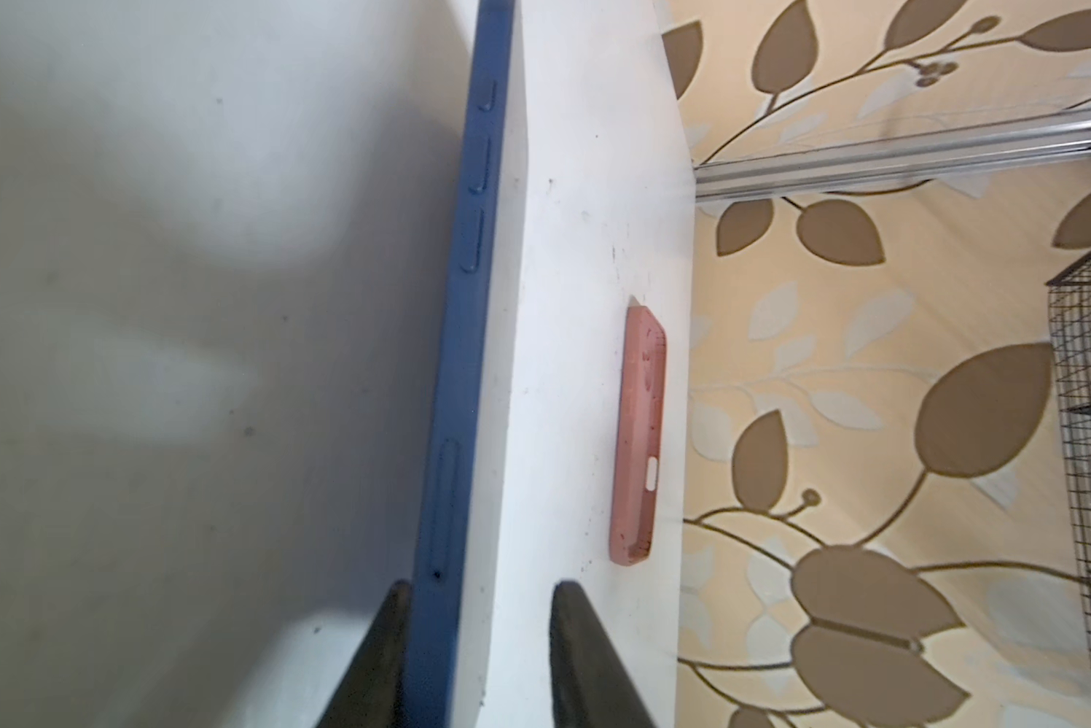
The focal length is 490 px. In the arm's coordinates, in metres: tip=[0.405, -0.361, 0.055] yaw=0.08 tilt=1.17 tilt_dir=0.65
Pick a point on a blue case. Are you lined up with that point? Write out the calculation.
Blue case: at (439, 564)
Spot straight below the gripper: (359, 583)
Gap right in the picture ≈ -0.025 m, ignoring height (the point only appears right of the landing spot because of the viewpoint)
Gap up in the picture ≈ 0.018 m
Picture right, in the arm's axes = (cos(yaw), sin(yaw)) = (cos(0.08), sin(0.08)) = (0.997, 0.080)
Picture up, in the arm's axes = (-sin(yaw), cos(yaw)) = (-0.080, 0.997)
Move = gap right × picture right + gap up × picture up = -0.025 × (0.997, 0.080) + 0.018 × (-0.080, 0.997) = (-0.026, 0.016) m
Goal = tip + move = (0.405, -0.361) + (-0.026, 0.016) = (0.379, -0.345) m
Distance to move = √((-0.026)² + 0.016²) = 0.031 m
Lined up (within 0.02 m)? 0.031 ≥ 0.02, so no
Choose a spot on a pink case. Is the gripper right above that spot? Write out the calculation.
Pink case: at (643, 352)
Spot straight below the gripper: (359, 583)
Gap right in the picture ≈ 0.250 m
Gap up in the picture ≈ 0.051 m
Picture right, in the arm's axes = (cos(yaw), sin(yaw)) = (cos(0.08), sin(0.08)) = (0.997, 0.080)
Picture up, in the arm's axes = (-sin(yaw), cos(yaw)) = (-0.080, 0.997)
Move = gap right × picture right + gap up × picture up = 0.250 × (0.997, 0.080) + 0.051 × (-0.080, 0.997) = (0.245, 0.071) m
Goal = tip + move = (0.405, -0.361) + (0.245, 0.071) = (0.650, -0.290) m
Distance to move = √(0.245² + 0.071²) = 0.255 m
Lined up (within 0.02 m)? 0.255 ≥ 0.02, so no
